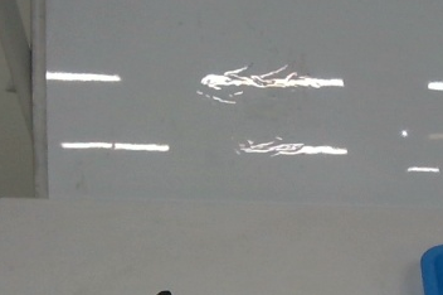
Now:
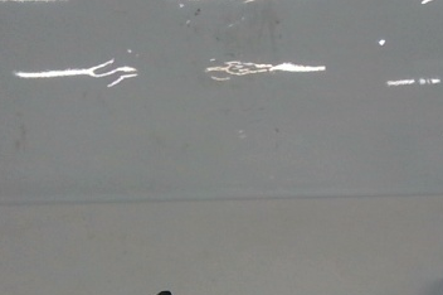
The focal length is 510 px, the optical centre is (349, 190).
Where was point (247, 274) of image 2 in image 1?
[273, 251]
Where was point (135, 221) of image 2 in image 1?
[189, 216]
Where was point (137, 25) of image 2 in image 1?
[206, 73]
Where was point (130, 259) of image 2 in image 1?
[185, 238]
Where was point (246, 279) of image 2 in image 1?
[272, 254]
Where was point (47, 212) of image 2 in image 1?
[122, 208]
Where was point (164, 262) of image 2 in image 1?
[210, 242]
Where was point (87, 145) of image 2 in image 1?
[158, 159]
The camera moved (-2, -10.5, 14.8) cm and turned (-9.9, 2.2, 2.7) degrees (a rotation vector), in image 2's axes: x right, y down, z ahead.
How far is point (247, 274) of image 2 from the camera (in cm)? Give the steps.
Same point in image 1: (273, 251)
Lens distortion: small
With the camera's turn undone = (273, 251) rotated by (9.9, -2.2, -2.7) degrees = (254, 167)
Disparity in y = 167 - 274 = -107 px
Pixels from centre = 167 - 190 = -23 px
Depth = (focal length * move down - pixels from centre * move ahead) / disparity = (510 * (-10.5) - (-23) * 14.8) / (-107) = (-5355 - (-340.4)) / (-107) = -5014.6 / (-107) = 46.9 cm
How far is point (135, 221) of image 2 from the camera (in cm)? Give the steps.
Same point in image 1: (189, 216)
Lens distortion: small
With the camera's turn undone = (189, 216) rotated by (9.9, -2.2, -2.7) degrees = (166, 135)
Disparity in y = 135 - 221 = -86 px
Pixels from centre = 135 - 190 = -55 px
Depth = (focal length * move down - pixels from centre * move ahead) / disparity = (510 * (-10.5) - (-55) * 14.8) / (-86) = (-5355 - (-814)) / (-86) = -4541 / (-86) = 52.8 cm
